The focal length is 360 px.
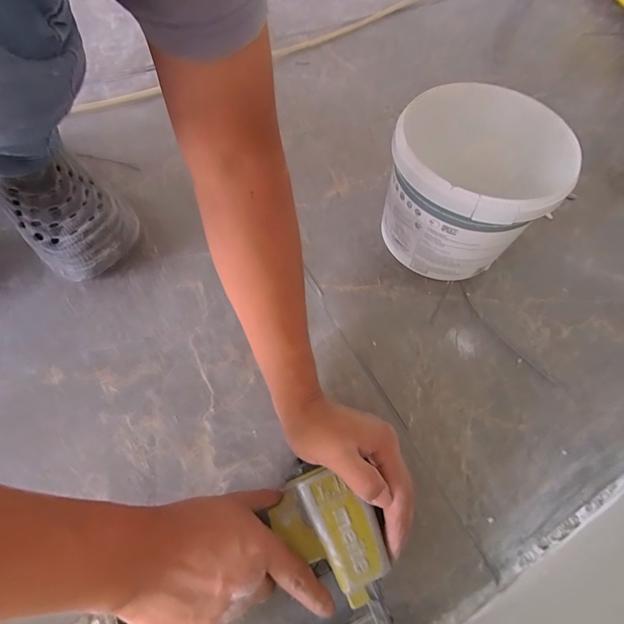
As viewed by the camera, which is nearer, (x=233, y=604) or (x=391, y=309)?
(x=233, y=604)

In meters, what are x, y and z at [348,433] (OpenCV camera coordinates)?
(0.030, 0.100, 0.298)

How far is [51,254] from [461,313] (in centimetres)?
50.1

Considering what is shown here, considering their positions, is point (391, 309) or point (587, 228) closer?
point (391, 309)

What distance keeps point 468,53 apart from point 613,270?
0.554 meters

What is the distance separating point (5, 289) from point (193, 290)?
22.7 centimetres

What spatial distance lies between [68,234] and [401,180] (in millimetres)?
383

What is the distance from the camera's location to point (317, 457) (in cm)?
29.5

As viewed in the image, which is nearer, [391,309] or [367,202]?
[391,309]

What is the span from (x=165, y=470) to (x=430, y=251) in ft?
1.240

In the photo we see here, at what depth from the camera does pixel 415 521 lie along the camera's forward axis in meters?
0.351

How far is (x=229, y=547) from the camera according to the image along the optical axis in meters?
0.262

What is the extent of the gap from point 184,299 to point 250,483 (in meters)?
0.231

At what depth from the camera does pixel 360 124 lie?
63.1 cm

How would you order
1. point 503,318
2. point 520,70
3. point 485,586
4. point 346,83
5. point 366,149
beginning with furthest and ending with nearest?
point 520,70 > point 346,83 > point 366,149 > point 503,318 > point 485,586

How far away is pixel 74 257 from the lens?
41.2 cm

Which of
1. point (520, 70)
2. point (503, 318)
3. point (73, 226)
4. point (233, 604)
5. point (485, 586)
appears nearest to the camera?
point (233, 604)

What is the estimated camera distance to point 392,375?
42.2 cm

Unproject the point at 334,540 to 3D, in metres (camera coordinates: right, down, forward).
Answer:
(0.018, 0.181, 0.286)

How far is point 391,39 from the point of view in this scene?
780 millimetres

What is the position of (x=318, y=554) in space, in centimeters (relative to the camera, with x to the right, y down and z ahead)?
(0.6, 19.7, 29.3)

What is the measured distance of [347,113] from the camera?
0.645 metres

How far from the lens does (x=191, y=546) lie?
0.258 metres
